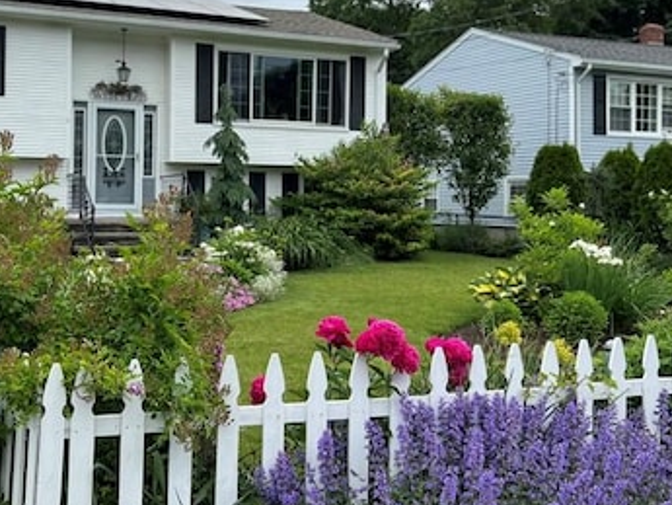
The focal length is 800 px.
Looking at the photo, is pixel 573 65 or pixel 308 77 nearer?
pixel 308 77

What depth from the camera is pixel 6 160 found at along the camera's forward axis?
3371 mm

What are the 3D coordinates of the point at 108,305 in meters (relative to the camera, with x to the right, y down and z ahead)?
(-0.79, 0.18, 2.72)

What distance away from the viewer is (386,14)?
39.9 metres

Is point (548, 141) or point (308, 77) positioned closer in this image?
point (308, 77)

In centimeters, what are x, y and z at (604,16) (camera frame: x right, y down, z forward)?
(1215, -1075, 3694)

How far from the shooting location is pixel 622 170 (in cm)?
1584

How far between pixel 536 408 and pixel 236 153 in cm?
1095

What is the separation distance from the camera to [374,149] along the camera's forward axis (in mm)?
14796

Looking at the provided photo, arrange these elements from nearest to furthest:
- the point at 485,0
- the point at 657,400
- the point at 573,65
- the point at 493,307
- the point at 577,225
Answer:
the point at 657,400 < the point at 493,307 < the point at 577,225 < the point at 573,65 < the point at 485,0

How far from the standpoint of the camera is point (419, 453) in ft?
9.74

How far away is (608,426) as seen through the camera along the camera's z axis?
10.8 feet

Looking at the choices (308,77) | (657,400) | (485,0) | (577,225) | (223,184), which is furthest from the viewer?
(485,0)

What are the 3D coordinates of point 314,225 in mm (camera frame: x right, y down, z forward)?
(-381, -480, 13842)

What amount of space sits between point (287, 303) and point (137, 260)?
7194mm

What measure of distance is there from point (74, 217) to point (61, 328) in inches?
466

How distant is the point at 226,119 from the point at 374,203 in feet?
10.1

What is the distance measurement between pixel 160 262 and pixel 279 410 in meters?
0.70

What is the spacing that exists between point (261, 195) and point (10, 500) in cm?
1339

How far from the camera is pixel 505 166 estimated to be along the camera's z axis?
18069 mm

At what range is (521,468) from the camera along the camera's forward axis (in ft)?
9.63

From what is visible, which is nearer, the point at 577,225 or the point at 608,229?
the point at 577,225

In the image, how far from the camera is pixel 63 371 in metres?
2.47
